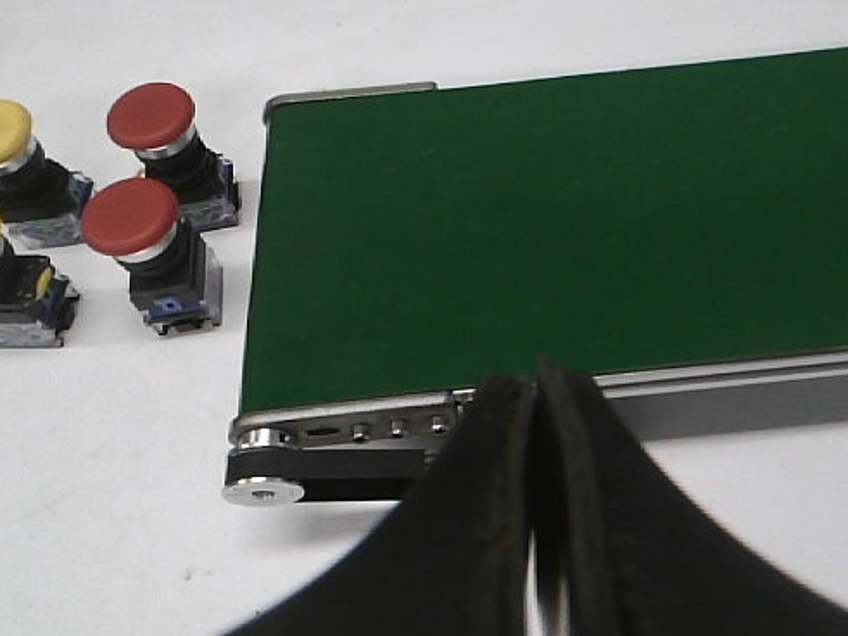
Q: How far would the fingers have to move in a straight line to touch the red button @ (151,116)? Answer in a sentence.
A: Measured at the fingertips, my distance to the red button @ (151,116) is 32 centimeters.
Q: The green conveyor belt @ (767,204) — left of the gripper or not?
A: nope
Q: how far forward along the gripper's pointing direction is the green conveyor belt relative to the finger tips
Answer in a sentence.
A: Depth-wise, along the approach, the green conveyor belt lies in front of the fingers by 23 centimeters.
